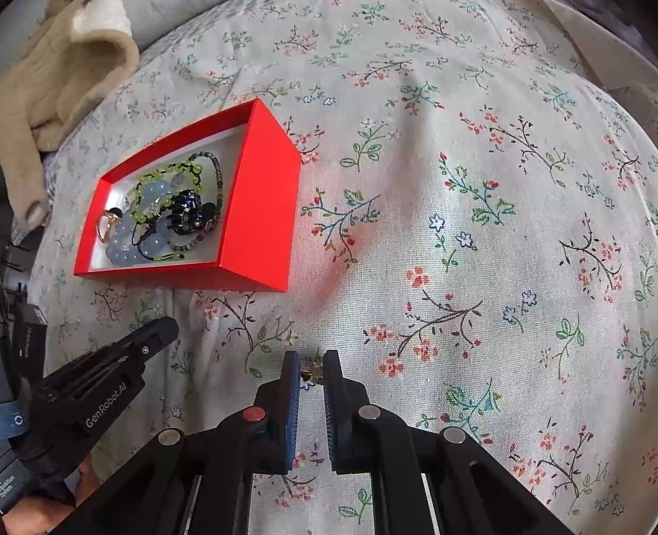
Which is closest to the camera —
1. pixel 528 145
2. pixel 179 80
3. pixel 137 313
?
pixel 528 145

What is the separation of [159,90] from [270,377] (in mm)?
436

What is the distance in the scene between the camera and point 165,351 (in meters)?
0.17

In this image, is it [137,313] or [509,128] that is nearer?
[509,128]

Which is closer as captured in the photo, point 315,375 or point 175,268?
point 175,268

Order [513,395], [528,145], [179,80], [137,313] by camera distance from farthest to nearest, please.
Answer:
[179,80]
[137,313]
[528,145]
[513,395]

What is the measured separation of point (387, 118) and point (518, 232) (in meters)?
0.11

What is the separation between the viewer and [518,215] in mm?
128

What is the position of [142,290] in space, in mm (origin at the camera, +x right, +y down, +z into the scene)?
(-156, 17, 196)

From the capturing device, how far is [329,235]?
0.514ft

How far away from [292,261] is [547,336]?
0.15 metres

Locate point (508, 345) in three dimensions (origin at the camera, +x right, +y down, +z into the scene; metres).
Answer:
(0.089, 0.036, 0.112)

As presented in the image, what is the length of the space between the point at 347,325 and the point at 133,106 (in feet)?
1.58

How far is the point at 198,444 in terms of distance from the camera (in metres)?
0.06

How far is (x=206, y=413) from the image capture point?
0.456 feet

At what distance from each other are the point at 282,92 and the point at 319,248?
0.15m

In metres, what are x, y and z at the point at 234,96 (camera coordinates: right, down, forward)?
(-0.092, -0.177, 0.232)

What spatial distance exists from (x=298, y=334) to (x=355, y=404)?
6.3 cm

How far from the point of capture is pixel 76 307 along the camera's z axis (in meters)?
0.22

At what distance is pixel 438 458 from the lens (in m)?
0.06

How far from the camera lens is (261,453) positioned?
61mm

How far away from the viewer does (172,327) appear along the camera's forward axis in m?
0.17
